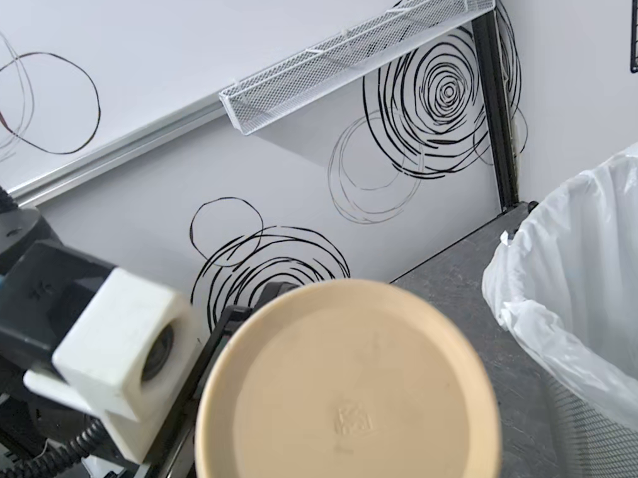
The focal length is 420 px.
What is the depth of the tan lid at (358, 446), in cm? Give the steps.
Actual size ≈ 7.6 cm
Edge pixels: (196, 446), (499, 446)
Size in the image = 499 − 196 = 303 px
Depth = focal length × actual size / size in the image = 420 × 7.6 / 303 = 10.5 cm
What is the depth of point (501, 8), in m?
0.745
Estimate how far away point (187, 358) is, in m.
0.137
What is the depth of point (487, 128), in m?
0.869
